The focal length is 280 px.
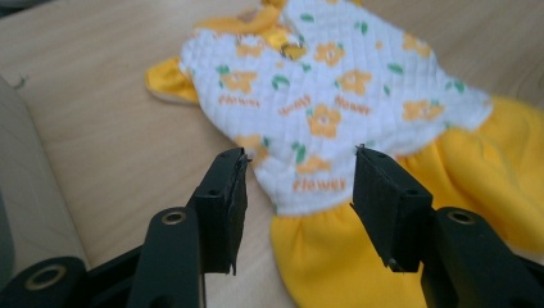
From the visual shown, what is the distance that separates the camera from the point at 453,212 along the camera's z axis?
0.07 meters

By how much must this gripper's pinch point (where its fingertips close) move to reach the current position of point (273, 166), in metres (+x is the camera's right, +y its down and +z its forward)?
(-0.008, 0.001, 0.073)

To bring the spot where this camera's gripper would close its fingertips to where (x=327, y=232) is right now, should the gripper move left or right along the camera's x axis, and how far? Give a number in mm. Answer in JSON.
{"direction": "right", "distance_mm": 21}

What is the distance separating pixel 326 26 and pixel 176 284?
0.890 ft

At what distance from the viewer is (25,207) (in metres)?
0.13

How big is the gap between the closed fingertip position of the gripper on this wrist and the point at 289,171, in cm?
7.0

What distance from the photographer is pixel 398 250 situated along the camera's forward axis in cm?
7.4

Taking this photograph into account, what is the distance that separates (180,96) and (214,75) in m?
0.04

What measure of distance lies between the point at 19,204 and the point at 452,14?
0.40 meters

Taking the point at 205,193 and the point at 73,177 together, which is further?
the point at 73,177

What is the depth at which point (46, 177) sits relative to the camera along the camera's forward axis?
18.6 cm

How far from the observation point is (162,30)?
30.7 centimetres

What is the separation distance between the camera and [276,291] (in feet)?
0.52

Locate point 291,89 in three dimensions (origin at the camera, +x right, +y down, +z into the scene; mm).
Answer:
(16, -52, 222)

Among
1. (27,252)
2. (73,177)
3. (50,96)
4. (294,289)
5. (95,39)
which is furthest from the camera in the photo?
(95,39)

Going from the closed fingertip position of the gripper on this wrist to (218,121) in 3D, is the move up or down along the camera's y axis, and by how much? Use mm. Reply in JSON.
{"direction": "up", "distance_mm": 32}

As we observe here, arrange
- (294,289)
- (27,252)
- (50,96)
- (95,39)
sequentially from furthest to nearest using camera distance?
(95,39) → (50,96) → (294,289) → (27,252)

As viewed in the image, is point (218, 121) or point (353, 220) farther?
point (218, 121)

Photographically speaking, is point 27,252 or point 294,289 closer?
point 27,252

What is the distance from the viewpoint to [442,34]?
28.5 cm

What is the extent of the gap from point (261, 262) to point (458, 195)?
12.5 centimetres

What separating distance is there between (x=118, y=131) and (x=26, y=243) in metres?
0.13

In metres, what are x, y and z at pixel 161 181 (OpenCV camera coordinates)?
(-0.080, 0.020, 0.201)

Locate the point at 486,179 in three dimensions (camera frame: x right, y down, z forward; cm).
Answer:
(12.1, 1.4, 15.5)

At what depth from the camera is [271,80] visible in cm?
22.6

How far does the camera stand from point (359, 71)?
0.758 ft

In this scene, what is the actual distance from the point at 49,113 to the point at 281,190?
222 mm
